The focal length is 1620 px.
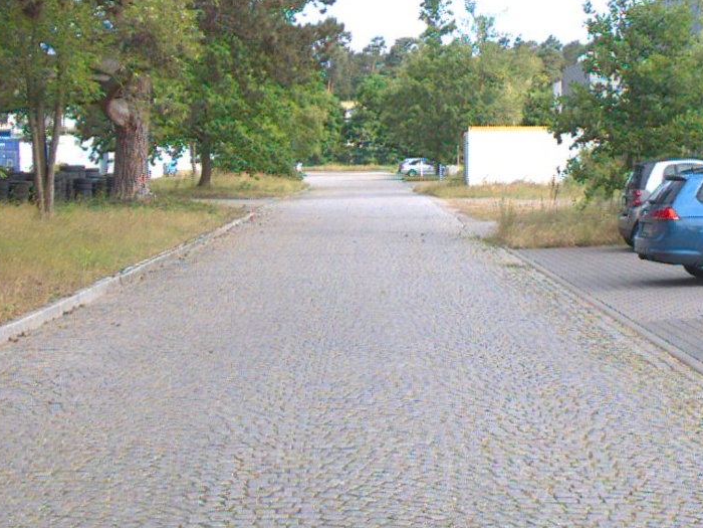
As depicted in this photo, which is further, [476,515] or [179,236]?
[179,236]

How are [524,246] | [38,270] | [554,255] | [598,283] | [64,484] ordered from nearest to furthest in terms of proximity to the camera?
[64,484]
[38,270]
[598,283]
[554,255]
[524,246]

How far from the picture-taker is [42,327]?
16.7 m

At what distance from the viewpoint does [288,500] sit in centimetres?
759

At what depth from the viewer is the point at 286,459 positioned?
8678 millimetres

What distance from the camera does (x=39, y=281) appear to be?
19.5 m

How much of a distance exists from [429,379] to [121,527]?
16.0 ft

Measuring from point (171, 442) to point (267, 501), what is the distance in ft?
5.71

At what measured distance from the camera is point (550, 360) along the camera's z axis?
13316 mm

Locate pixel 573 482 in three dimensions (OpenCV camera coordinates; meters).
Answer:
(1.11, 1.03, 8.13)

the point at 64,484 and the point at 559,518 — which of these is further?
the point at 64,484

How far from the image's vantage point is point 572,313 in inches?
705

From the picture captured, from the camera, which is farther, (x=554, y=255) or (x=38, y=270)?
(x=554, y=255)

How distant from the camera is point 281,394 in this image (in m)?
11.2

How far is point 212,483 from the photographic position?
26.5ft

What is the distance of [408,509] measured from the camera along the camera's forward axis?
294 inches

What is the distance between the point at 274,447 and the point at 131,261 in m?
15.8

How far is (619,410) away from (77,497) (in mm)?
3971

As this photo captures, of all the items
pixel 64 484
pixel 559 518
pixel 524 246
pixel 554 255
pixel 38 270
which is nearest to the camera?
pixel 559 518

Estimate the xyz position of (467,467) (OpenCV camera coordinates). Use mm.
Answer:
(597, 989, 8388)

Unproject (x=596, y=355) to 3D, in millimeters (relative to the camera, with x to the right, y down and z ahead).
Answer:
(2050, 728, 13604)

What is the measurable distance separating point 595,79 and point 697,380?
65.6 feet

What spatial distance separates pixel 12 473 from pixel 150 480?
0.78 m
